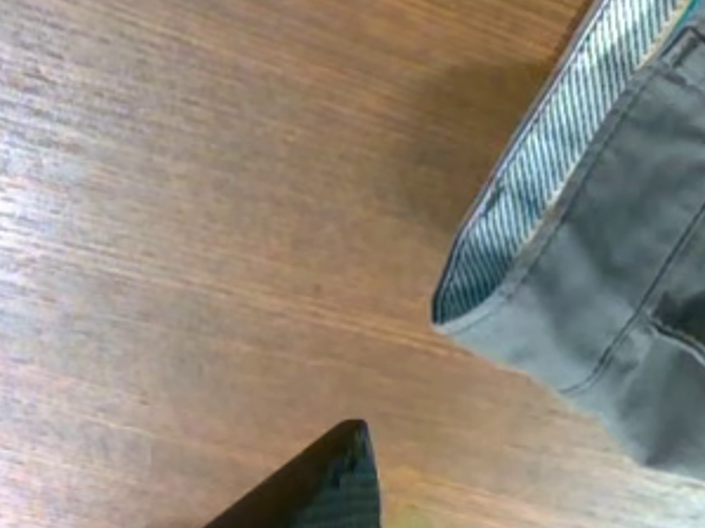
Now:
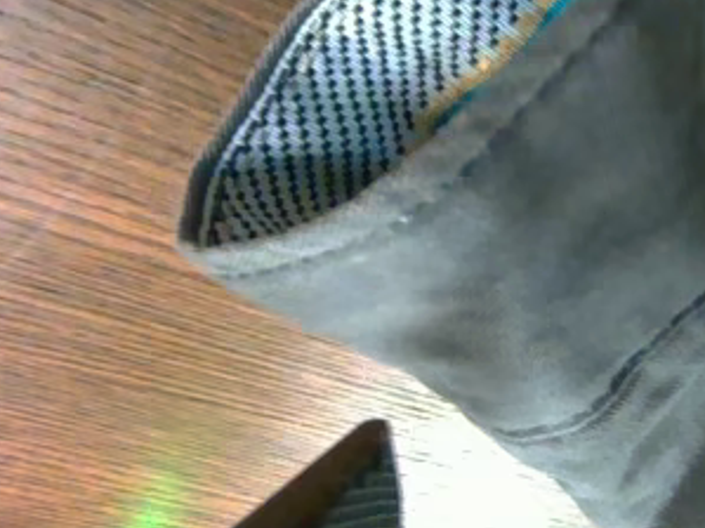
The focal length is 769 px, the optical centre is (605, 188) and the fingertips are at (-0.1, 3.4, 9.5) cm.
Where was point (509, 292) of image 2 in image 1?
[545, 326]
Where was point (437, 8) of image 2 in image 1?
[509, 219]
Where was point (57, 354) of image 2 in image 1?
[371, 400]
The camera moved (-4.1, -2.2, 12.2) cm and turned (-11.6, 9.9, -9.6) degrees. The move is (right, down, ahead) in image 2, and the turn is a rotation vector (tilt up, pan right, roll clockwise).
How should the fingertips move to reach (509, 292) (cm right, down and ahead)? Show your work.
In image 1: (545, 326)
Lens distortion: small
Without the rotation = (545, 326) rotated by (11.6, -9.9, 9.6) degrees = (400, 148)
Disparity in y = 148 - 292 = -144 px
Pixels from centre = 148 - 188 = -40 px
Depth = (focal length · move down - pixels from centre · move ahead) / disparity = (769 · (-2.2) - (-40) · 12.2) / (-144) = (-1691.8 - (-488)) / (-144) = -1203.8 / (-144) = 8.4 cm
Right of the camera = (x - centre x) · depth / focal length = (509 - 605) · 8.4 / 769 = -1.0 cm
Down from the camera = (y - centre y) · depth / focal length = (292 - 188) · 8.4 / 769 = 1.1 cm
Offset = (right, down, depth) - fingertips = (-1.0, 1.1, 8.4) - (-0.1, 3.4, 9.5) = (-0.9, -2.3, -1.1) cm
Between the fingers? no
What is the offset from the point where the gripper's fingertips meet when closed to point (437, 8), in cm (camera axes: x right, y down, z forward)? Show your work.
In image 1: (509, 219)
Lens distortion: too large to triangulate
Depth ≈ 8.4 cm
Right of the camera = (x - centre x) · depth / focal length = (437 - 605) · 8.4 / 769 = -1.8 cm
Down from the camera = (y - centre y) · depth / focal length = (8 - 188) · 8.4 / 769 = -2.0 cm
Offset = (right, down, depth) - fingertips = (-1.8, -2.0, 8.4) - (-0.1, 3.4, 9.5) = (-1.7, -5.4, -1.1) cm
Between the fingers? no
